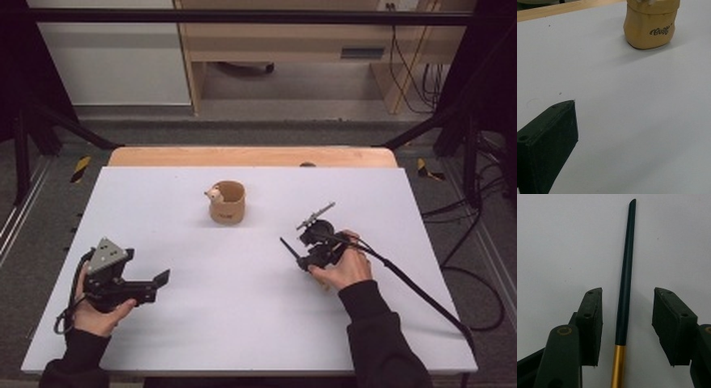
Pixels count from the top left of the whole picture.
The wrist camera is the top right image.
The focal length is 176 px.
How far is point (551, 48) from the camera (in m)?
0.280
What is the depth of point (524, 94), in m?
0.218
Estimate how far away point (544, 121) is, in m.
0.071
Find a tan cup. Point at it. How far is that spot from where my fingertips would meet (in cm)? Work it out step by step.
Where the fingertips would meet: at (651, 108), depth ≈ 11.4 cm
Tan cup: at (651, 24), depth ≈ 25.4 cm
Forward = object depth - fingertip depth = 25.4 - 11.4 = 14.0 cm
Right of the fingertips ≈ 1.2 cm
Down from the fingertips ≈ -11.2 cm
Total distance = √(forward² + right² + down²) = √(14.0² + 1.2² + (-11.2)²) = 18.0 cm
